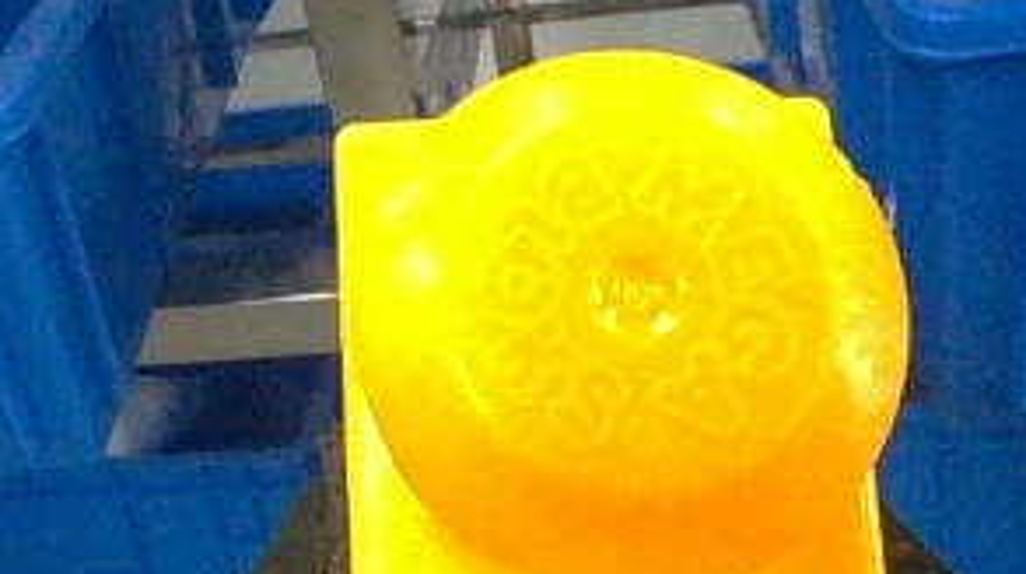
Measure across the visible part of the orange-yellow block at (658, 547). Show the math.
Actual span ≈ 2.8 cm
Endpoints: (351, 559), (876, 539)
Apparent span = √((876 - 351)² + (559 - 539)²) = 525 px
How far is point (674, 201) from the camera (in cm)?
6.8
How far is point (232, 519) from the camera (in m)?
0.986
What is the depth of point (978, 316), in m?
0.487
